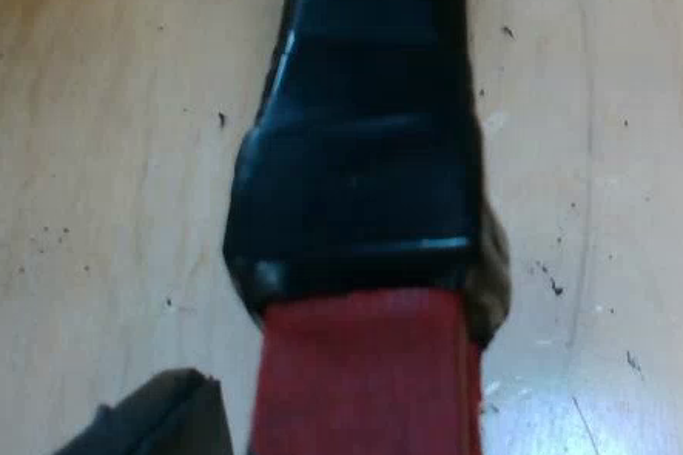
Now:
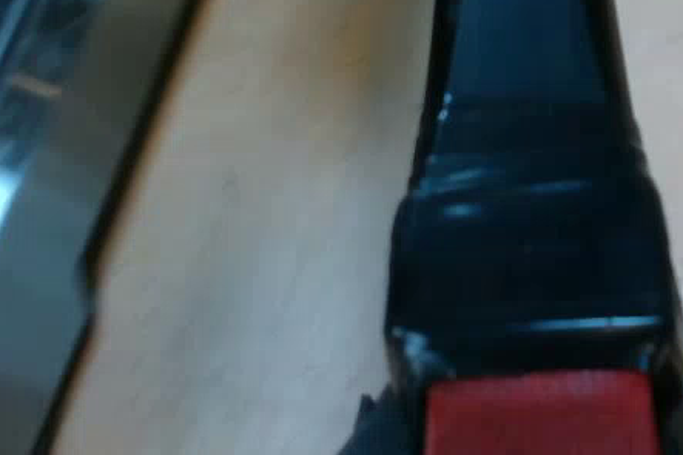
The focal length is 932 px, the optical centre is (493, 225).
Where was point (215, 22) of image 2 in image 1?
out of view
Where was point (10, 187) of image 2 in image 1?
out of view
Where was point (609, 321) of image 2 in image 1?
moved
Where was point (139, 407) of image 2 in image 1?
out of view
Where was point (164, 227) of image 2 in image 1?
out of view
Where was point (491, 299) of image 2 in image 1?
moved
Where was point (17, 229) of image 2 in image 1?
out of view
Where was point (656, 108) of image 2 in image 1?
hidden
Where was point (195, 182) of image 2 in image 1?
out of view
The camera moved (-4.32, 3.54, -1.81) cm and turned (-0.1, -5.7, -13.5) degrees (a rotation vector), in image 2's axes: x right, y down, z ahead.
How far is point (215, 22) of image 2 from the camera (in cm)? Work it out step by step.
Match in image 1: out of view, so can't triangulate
Depth ≈ 28.0 cm
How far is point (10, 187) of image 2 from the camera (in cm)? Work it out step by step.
Match in image 1: out of view, so can't triangulate
Depth ≈ 20.8 cm
